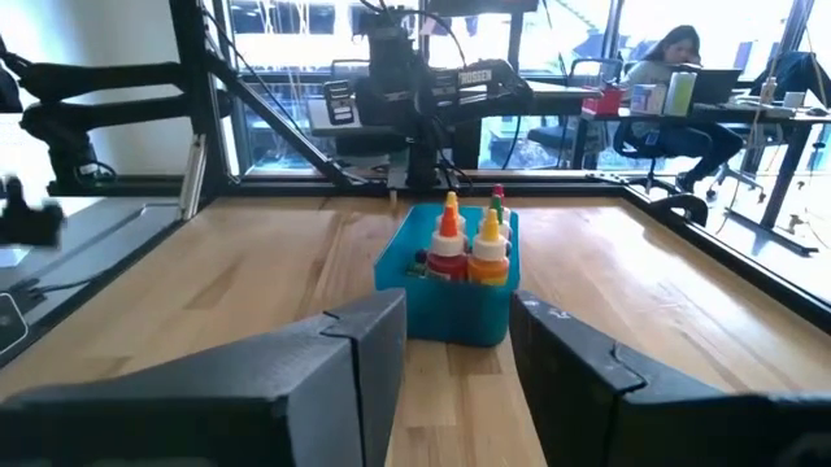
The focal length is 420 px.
Q: Compute the distance along the gripper's forward axis from the finger tips to the tub at (442, 301).
[A] 438 millimetres
[B] 215 millimetres
[C] 105 millimetres
A: [B] 215 millimetres
